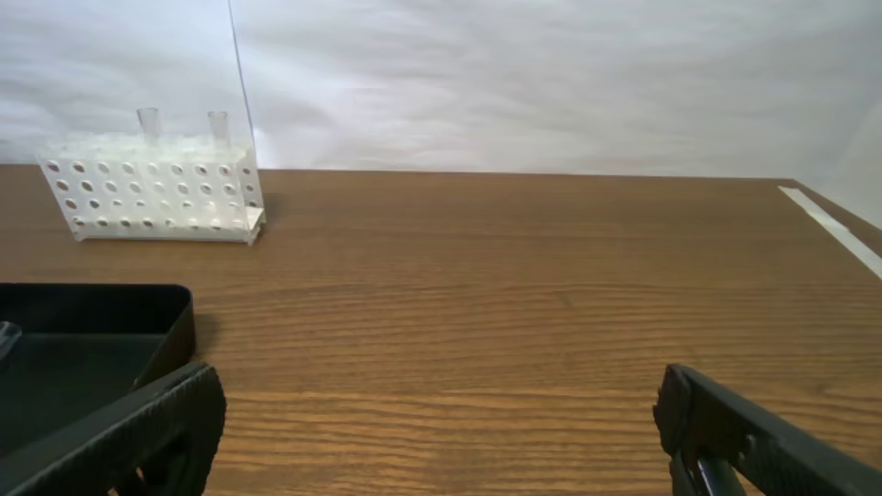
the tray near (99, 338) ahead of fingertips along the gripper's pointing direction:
18.8 cm.
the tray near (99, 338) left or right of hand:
Left.
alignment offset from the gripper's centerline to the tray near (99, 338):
25.9 cm left / 14.3 cm down.
